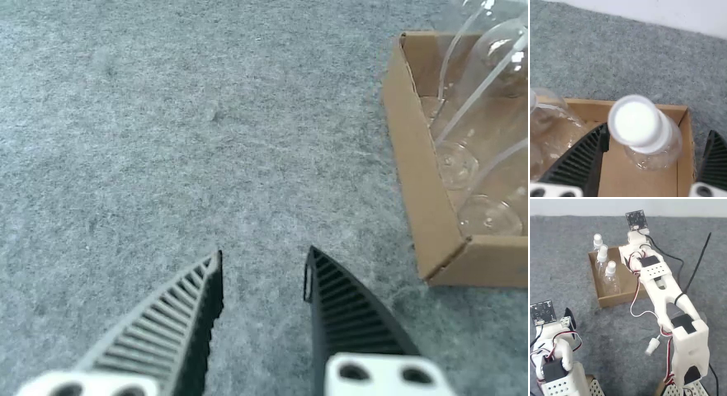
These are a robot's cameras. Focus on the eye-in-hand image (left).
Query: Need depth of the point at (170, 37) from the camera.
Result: 33.2 cm
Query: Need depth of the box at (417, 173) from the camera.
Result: 21.2 cm
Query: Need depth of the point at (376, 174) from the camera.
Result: 24.7 cm
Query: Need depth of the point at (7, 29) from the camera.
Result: 34.5 cm
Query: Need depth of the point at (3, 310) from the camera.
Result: 20.4 cm
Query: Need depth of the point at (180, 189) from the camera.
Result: 24.4 cm
